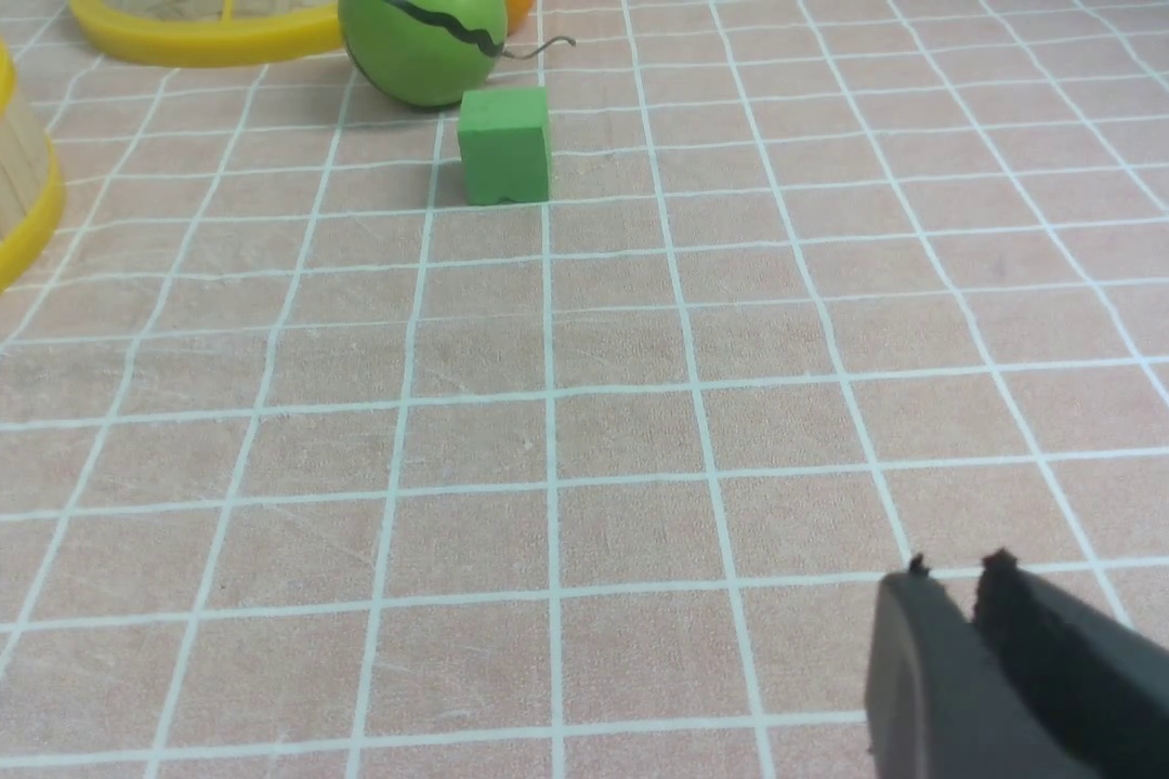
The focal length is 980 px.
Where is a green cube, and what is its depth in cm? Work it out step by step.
Pixel: (504, 115)
Opposite edges: (501, 88), (507, 202)
Span in the image = sqrt((507 - 501)^2 + (202 - 88)^2) = 114 px
True span ≈ 4.7 cm
Distance = focal length * true span / span in the image = 980 * 4.7 / 114 = 40.4 cm
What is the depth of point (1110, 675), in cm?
8.7
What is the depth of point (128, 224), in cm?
42.4
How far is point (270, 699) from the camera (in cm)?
25.8
